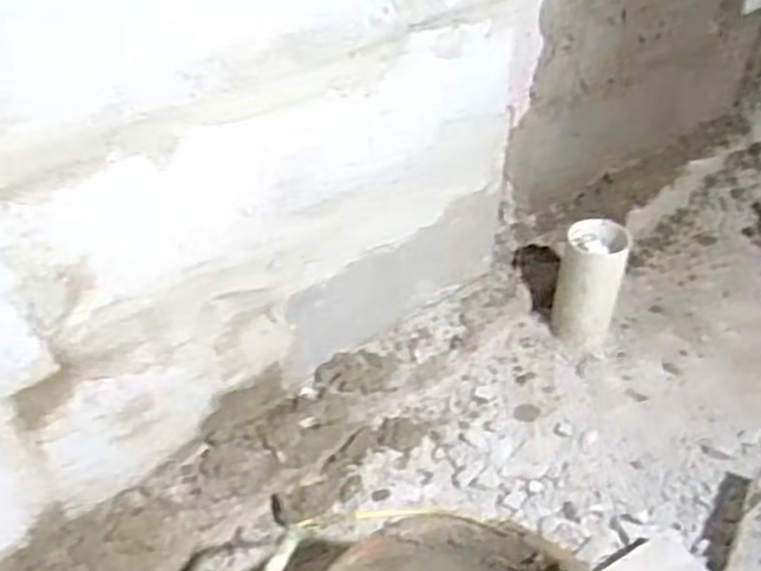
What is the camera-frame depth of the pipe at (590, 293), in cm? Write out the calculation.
Opposite edges: (603, 218), (571, 349)
Real span across the view ≈ 19.4 cm
Span in the image = √((603 − 571)² + (349 − 218)²) = 135 px
Focal length ≈ 810 px
Distance = focal length × real span ÷ span in the image = 810 × 19.4 ÷ 135 = 116.4 cm
